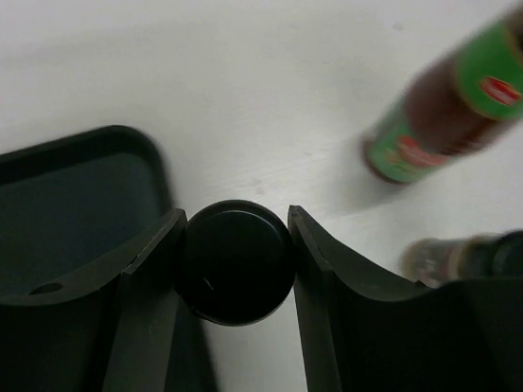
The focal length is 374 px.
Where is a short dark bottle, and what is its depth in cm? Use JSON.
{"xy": [233, 269], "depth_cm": 12.5}
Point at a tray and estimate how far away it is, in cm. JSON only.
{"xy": [49, 207], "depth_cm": 27.9}
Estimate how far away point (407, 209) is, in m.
0.275
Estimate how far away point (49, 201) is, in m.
0.280
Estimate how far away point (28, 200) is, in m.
0.280
